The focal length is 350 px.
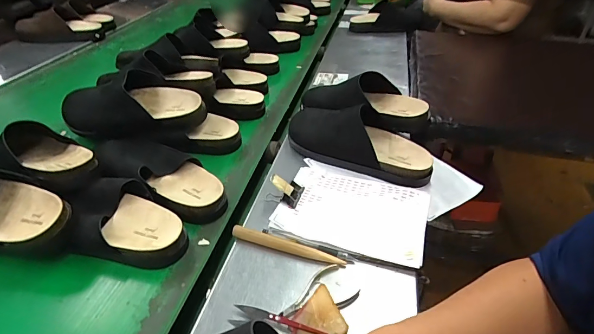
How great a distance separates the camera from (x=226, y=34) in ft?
3.362

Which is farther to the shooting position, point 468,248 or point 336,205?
point 468,248

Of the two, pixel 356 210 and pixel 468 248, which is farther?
pixel 468 248

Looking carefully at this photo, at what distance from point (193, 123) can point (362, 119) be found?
0.330 m

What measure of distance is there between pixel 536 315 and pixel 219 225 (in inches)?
15.89

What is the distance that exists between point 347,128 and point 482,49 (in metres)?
0.679

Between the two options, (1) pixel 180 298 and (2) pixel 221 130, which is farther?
(2) pixel 221 130

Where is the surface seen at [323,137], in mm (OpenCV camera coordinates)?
(47, -53, 633)

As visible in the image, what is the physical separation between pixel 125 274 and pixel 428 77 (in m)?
0.764

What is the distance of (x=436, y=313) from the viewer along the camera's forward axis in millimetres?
310

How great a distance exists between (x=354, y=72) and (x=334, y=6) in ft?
2.597

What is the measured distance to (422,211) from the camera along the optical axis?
0.527m

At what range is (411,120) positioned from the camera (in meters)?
0.645

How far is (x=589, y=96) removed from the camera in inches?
45.61

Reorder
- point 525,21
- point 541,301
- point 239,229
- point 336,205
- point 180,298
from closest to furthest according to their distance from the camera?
point 541,301 → point 180,298 → point 239,229 → point 336,205 → point 525,21

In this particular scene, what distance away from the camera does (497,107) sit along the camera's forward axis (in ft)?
3.615

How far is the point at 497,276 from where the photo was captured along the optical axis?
33.3 cm

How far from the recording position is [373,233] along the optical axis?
0.497 meters

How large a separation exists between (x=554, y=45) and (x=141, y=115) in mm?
1237

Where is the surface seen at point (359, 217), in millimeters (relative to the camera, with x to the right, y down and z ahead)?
(92, 75, 525)

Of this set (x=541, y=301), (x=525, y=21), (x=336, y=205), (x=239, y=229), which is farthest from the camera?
(x=525, y=21)

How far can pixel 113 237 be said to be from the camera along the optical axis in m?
0.496

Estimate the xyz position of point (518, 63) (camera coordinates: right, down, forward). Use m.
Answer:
(0.676, -0.314, 1.081)
